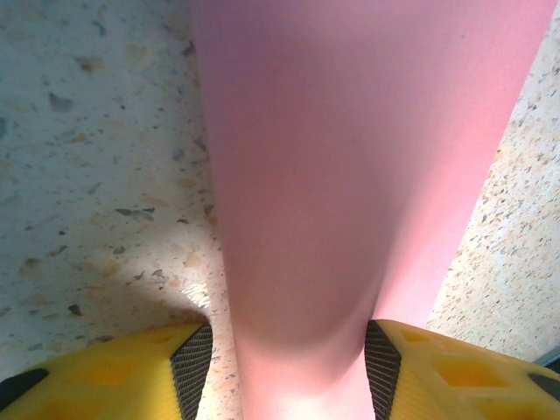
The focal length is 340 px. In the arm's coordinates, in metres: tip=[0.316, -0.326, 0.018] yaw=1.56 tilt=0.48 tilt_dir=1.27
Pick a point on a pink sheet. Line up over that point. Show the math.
Pink sheet: at (359, 113)
Going straight down, the gripper lands at: (276, 320)
Offset right in the picture ≈ 0.019 m
Offset up in the picture ≈ 0.057 m
Picture right, in the arm's axes = (cos(yaw), sin(yaw)) = (cos(1.56), sin(1.56)) = (0.011, 1.000)
Picture up, in the arm's axes = (-sin(yaw), cos(yaw)) = (-1.000, 0.011)
Move = offset right × picture right + offset up × picture up = 0.019 × (0.011, 1.000) + 0.057 × (-1.000, 0.011) = (-0.057, 0.020) m
Target = tip + move = (0.316, -0.326) + (-0.057, 0.020) = (0.259, -0.306) m
Length of the move = √((-0.057)² + 0.020²) = 0.060 m
Lined up to begin with (within 0.02 m)? 0.060 ≥ 0.02, so no
